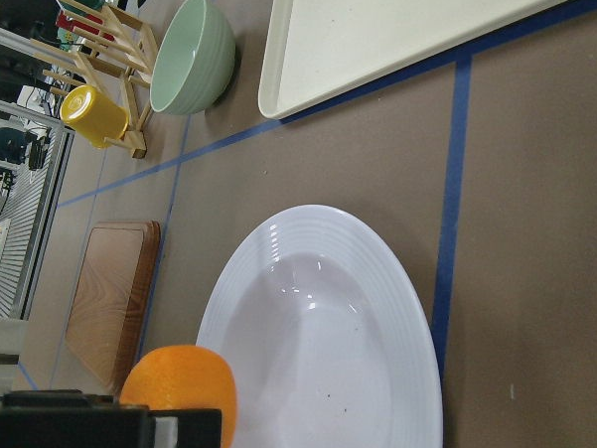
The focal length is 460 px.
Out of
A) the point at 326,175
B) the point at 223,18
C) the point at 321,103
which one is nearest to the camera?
the point at 326,175

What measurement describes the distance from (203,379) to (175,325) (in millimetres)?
238

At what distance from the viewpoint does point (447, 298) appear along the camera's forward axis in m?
0.234

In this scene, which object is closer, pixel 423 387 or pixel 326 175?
pixel 423 387

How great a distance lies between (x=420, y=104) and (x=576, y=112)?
92 millimetres

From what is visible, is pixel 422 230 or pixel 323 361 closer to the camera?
pixel 422 230

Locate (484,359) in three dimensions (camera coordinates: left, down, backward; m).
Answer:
(-0.086, 0.062, -0.212)

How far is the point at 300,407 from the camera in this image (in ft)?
0.952

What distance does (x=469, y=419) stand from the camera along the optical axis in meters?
0.212

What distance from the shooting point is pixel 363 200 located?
0.298 meters

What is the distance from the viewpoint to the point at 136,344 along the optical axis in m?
0.550

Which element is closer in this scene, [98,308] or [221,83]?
[221,83]

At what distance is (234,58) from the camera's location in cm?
49.7

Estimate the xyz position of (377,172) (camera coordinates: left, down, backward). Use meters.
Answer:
(-0.051, -0.033, -0.293)

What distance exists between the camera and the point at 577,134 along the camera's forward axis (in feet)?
0.657

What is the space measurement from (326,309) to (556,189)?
0.488 ft

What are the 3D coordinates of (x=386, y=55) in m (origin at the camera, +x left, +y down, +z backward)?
(-0.060, -0.114, -0.307)

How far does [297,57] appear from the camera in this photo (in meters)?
0.398

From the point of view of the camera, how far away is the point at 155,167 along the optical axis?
0.645 meters

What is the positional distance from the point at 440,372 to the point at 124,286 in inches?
18.22

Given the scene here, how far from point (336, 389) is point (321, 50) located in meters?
0.259

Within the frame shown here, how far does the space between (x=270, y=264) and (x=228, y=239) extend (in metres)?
0.128

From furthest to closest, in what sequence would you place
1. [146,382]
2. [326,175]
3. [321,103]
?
[321,103], [326,175], [146,382]
